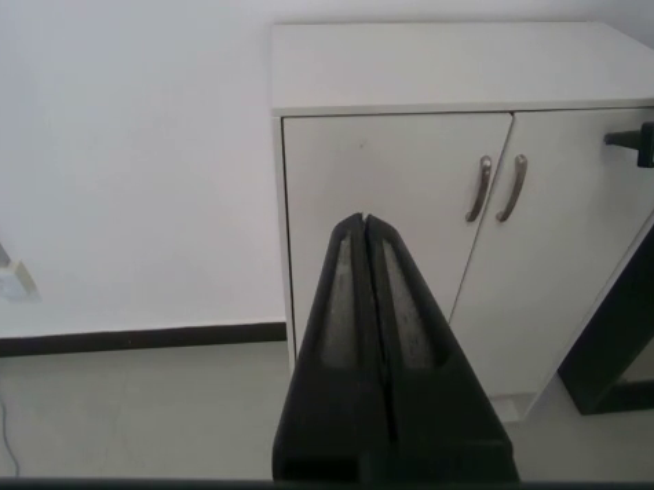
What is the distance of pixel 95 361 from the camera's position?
40.94 inches

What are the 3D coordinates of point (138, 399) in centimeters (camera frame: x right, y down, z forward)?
(-41.1, 33.8, 98.3)

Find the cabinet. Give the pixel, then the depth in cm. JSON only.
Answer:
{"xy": [467, 79], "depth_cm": 48.2}

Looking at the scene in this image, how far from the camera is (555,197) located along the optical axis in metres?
0.539

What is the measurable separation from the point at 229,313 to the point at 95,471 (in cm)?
39.3

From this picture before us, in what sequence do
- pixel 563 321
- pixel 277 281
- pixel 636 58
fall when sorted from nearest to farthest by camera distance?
1. pixel 636 58
2. pixel 563 321
3. pixel 277 281

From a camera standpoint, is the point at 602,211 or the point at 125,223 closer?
the point at 602,211

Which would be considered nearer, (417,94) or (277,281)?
(417,94)

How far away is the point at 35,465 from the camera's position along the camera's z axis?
892 millimetres

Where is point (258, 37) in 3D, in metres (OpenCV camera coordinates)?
(-0.097, -0.291, 0.638)

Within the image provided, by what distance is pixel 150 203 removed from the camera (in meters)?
0.801

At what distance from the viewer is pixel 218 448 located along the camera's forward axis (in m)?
0.919

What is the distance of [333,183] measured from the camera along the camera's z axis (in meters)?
0.481

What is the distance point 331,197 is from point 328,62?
15.8 centimetres

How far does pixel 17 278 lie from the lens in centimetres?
86.1

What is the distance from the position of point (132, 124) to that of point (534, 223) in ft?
1.965

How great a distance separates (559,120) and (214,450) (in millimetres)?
849

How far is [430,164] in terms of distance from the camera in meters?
0.481
